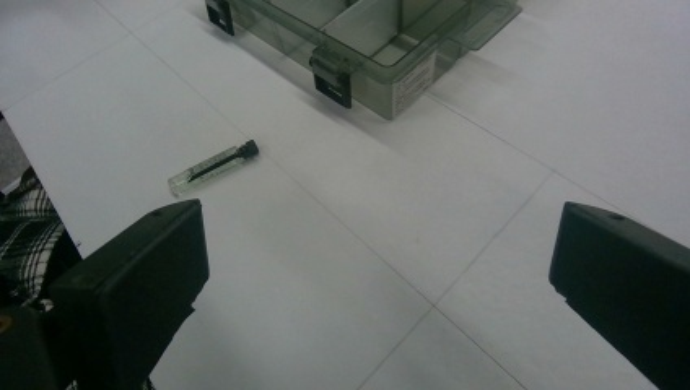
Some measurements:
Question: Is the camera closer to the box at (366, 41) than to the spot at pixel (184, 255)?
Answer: no

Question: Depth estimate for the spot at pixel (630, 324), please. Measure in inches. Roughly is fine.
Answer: 3

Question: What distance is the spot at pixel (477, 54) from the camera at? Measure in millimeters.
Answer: 222

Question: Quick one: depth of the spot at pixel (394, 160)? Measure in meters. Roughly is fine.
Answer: 0.19

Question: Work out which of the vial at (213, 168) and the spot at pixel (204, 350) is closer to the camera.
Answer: spot at pixel (204, 350)

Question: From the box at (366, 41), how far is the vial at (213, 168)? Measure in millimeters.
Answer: 119

